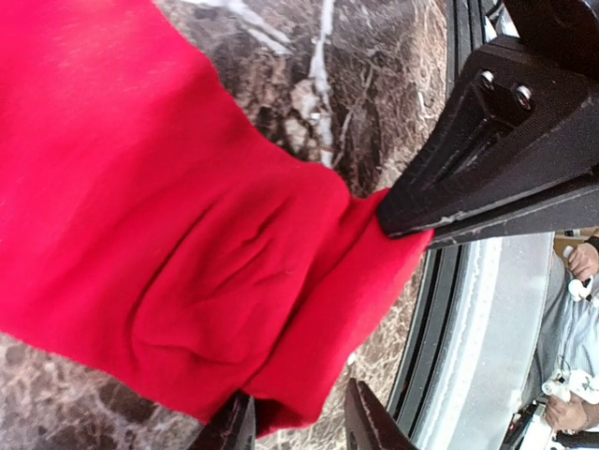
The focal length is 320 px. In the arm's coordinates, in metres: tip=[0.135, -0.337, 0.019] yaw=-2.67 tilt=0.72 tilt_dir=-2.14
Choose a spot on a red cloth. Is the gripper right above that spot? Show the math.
Red cloth: pixel (194, 262)
Where the gripper would land: (298, 393)
Offset right in the image ≈ -0.026 m
Offset up in the image ≈ 0.045 m
Image right, in the arm's axes = (cos(yaw), sin(yaw)) = (cos(-2.67), sin(-2.67)) = (-0.891, -0.454)
Image up, in the arm's axes = (-sin(yaw), cos(yaw)) = (0.454, -0.891)
Move = offset right × image right + offset up × image up = -0.026 × (-0.891, -0.454) + 0.045 × (0.454, -0.891) = (0.044, -0.028) m
Target = tip + move = (0.135, -0.337) + (0.044, -0.028) = (0.179, -0.365) m
Length of the move = √(0.044² + (-0.028)²) = 0.052 m
Lined up (within 0.02 m)? 0.052 ≥ 0.02, so no
